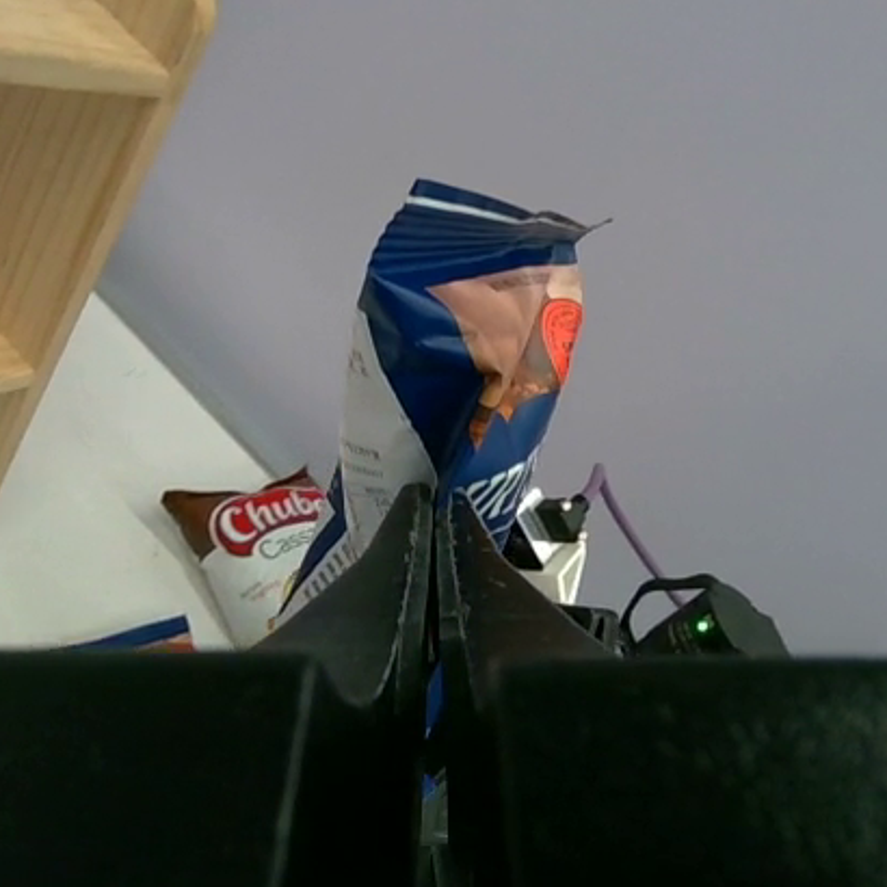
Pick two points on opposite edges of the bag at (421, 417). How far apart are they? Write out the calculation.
Physical size ≈ 3.6 cm
Opposite edges: (344, 397), (537, 447)
Size in the image = √((537 − 344)² + (447 − 397)²) = 199 px
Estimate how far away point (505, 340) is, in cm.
13.8
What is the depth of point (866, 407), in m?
0.704
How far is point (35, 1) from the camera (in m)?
0.387
